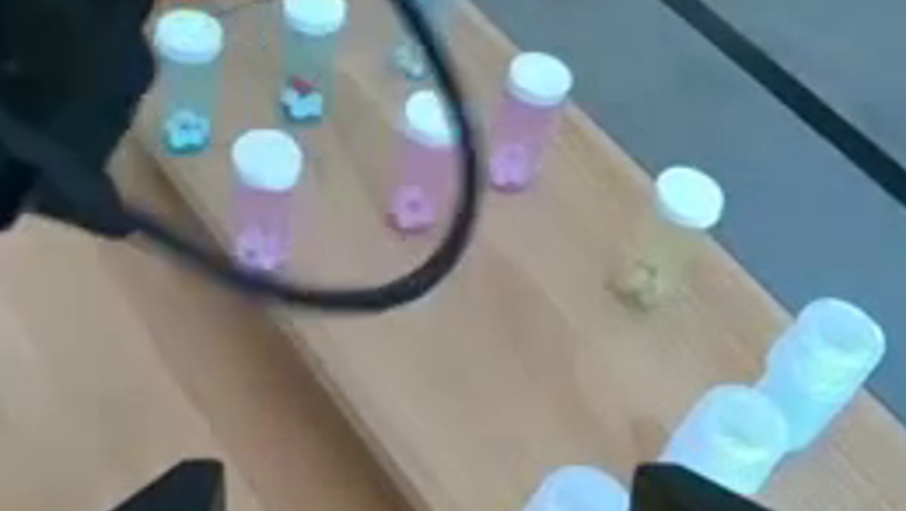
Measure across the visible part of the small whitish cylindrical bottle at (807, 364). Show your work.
Real size ≈ 3.2 cm
Endpoints: (777, 340), (848, 397)
Size in the image = √((848 - 777)² + (397 - 340)²) = 91 px
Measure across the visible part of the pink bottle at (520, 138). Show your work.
Real size ≈ 6.3 cm
Endpoints: (503, 190), (548, 57)
Size in the image = √((548 - 503)² + (190 - 57)²) = 140 px
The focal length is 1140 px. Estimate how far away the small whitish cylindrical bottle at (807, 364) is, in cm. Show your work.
Depth = focal length × real size / size in the image = 1140 × 3.2 / 91 = 40.1 cm
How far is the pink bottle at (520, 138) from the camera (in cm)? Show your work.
Depth = focal length × real size / size in the image = 1140 × 6.3 / 140 = 51.3 cm
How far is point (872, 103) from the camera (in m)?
2.024
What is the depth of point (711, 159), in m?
1.885
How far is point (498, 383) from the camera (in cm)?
45.5
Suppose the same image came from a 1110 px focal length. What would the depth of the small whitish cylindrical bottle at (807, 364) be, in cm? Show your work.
Depth = focal length × real size / size in the image = 1110 × 3.2 / 91 = 39.0 cm
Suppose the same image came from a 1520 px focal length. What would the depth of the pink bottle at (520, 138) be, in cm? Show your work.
Depth = focal length × real size / size in the image = 1520 × 6.3 / 140 = 68.4 cm
